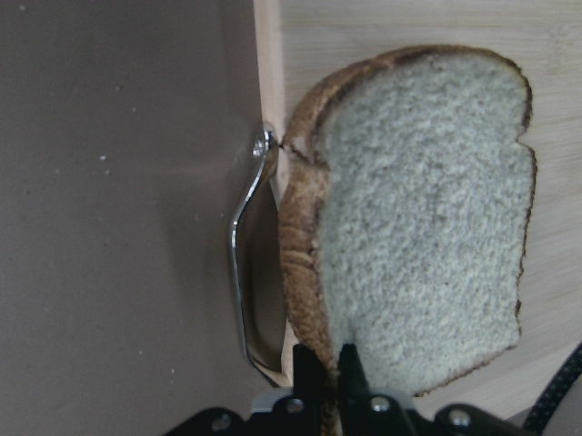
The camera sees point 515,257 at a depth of 18.4 cm.
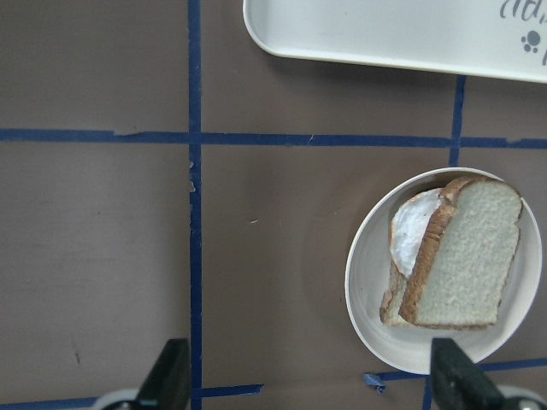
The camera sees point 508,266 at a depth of 34.2 cm.
